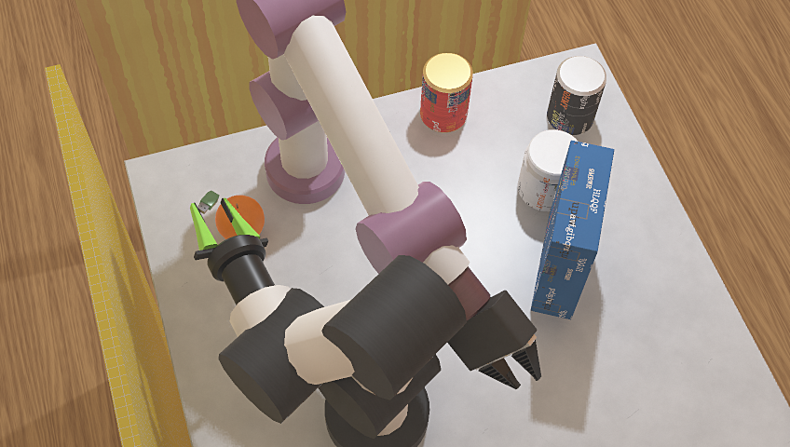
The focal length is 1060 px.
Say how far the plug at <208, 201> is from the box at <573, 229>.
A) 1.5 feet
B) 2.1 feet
A) 1.5 feet
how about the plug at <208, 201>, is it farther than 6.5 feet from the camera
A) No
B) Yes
A) No
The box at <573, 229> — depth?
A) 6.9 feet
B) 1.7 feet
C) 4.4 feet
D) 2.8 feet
C) 4.4 feet
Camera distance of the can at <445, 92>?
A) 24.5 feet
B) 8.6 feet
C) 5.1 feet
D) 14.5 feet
C) 5.1 feet
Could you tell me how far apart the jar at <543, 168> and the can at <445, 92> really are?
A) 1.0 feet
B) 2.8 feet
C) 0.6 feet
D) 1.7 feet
C) 0.6 feet
